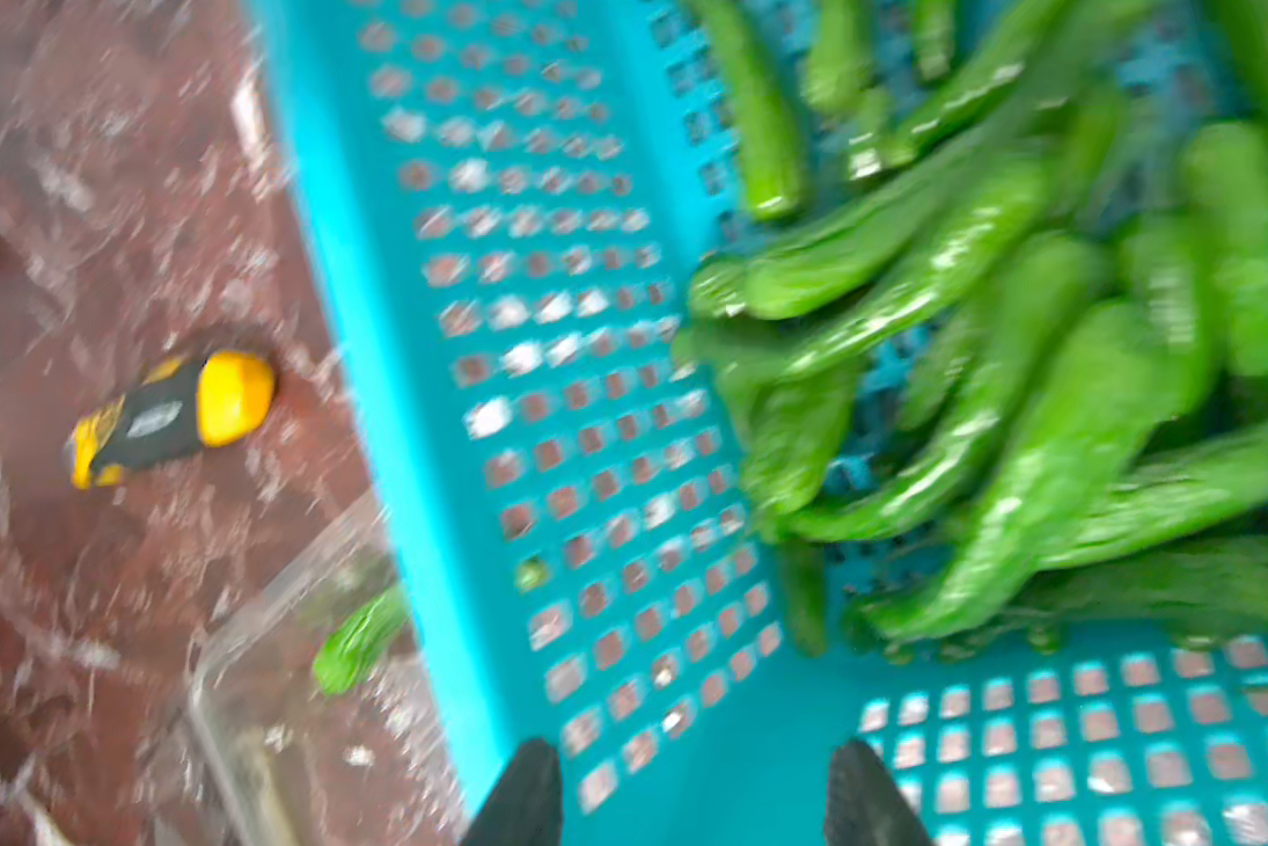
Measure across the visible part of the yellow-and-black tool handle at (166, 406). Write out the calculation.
Actual span ~ 3.7 cm
Edges: (153, 367), (184, 456)
Span in pixels = sqrt((184 - 153)**2 + (456 - 367)**2) = 94 px
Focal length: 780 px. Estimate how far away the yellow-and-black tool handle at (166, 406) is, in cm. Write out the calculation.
Distance from the camera = focal length * actual span / span in pixels = 780 * 3.7 / 94 = 30.7 cm
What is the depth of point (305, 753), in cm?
32.8
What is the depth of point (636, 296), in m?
0.219
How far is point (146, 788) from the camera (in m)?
0.378
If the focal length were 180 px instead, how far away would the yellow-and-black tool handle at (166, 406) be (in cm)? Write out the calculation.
Distance from the camera = focal length * actual span / span in pixels = 180 * 3.7 / 94 = 7.1 cm
